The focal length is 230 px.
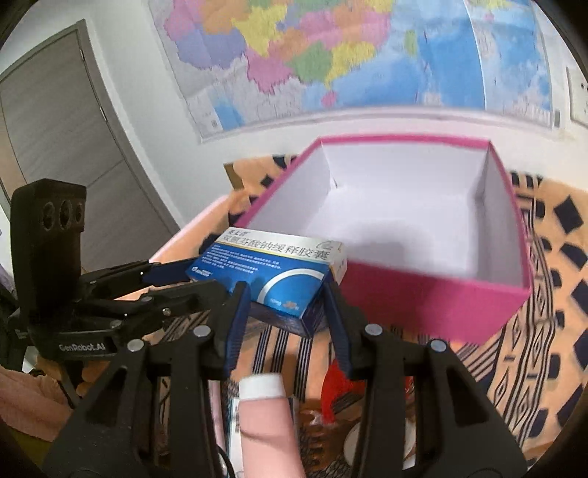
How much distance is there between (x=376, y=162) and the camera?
34.2 centimetres

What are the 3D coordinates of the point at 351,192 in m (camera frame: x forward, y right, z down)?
(0.400, 0.120, -0.072)

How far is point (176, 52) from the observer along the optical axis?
0.463m

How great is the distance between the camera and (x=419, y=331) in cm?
18.1

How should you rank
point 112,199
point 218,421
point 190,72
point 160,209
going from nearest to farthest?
point 218,421 → point 190,72 → point 112,199 → point 160,209

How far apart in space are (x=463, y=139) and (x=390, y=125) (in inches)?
5.20

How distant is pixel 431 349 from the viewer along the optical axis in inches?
2.36

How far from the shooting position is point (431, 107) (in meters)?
0.257

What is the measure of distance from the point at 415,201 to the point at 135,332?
382mm

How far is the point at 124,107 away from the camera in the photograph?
939 millimetres

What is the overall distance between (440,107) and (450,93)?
0.032 meters

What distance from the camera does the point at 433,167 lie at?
0.284 m

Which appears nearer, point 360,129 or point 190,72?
point 360,129

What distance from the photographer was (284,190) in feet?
1.047

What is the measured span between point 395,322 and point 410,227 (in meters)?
0.154

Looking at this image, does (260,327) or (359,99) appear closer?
(260,327)

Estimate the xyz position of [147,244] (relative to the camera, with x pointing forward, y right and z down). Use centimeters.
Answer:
(127.9, -90.0, 8.7)
